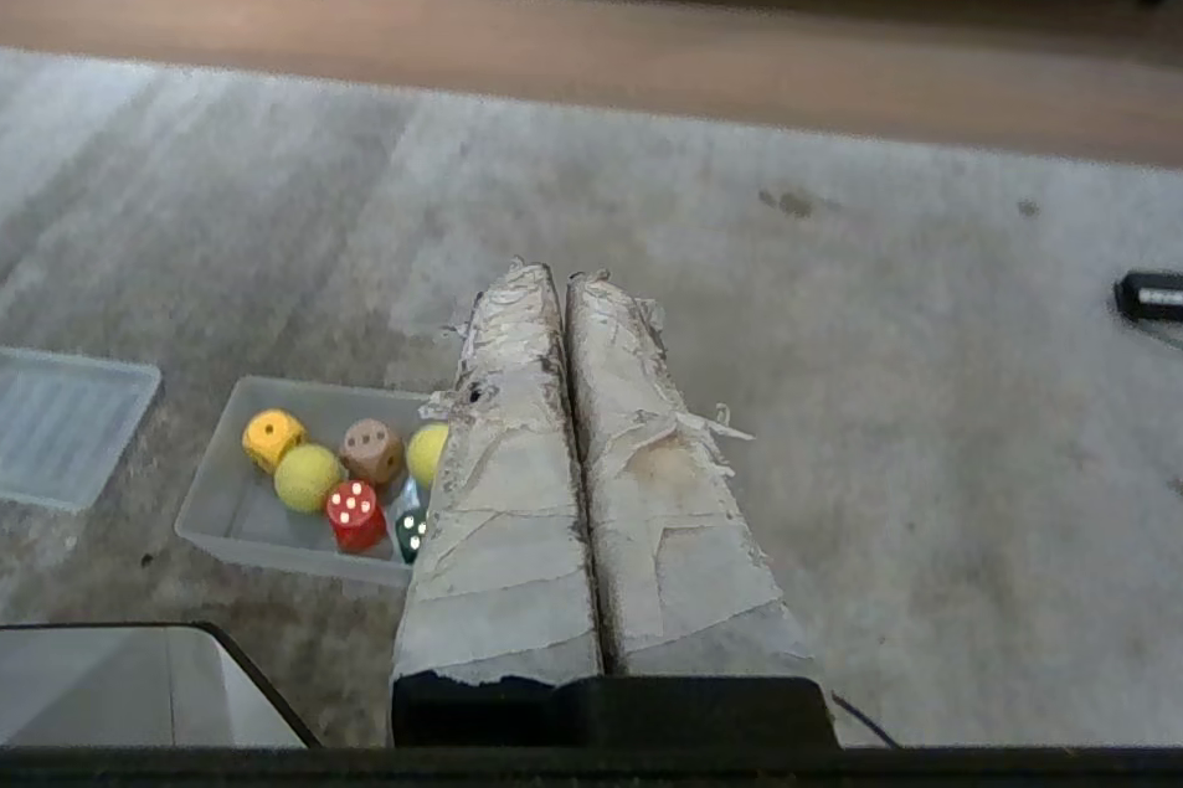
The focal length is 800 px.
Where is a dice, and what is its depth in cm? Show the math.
Location: (351, 511)
Edge pixels: (344, 483), (367, 550)
Span in pixels = √((367 − 344)² + (550 − 483)²) = 71 px
True span ≈ 7.0 cm
Distance from the camera = focal length × true span ÷ span in pixels = 800 × 7.0 ÷ 71 = 78.9 cm
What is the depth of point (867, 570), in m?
0.738
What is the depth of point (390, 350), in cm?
93.7
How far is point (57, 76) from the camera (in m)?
1.385
